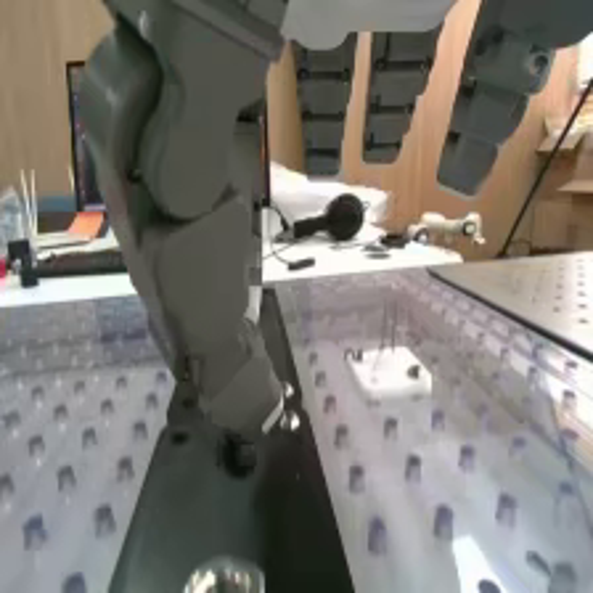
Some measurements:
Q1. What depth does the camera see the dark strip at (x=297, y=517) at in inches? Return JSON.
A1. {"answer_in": 4.7}

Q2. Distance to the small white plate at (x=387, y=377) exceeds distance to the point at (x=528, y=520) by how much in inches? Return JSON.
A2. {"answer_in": 3.0}

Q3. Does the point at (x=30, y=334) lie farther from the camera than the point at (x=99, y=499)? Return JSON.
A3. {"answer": true}

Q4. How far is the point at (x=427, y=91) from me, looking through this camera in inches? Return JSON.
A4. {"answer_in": 98.8}

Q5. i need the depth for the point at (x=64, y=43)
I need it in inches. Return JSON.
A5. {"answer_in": 88.1}

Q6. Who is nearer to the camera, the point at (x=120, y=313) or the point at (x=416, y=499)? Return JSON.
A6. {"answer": "point at (x=416, y=499)"}

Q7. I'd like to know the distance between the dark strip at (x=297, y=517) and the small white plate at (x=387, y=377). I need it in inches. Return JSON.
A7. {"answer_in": 3.8}

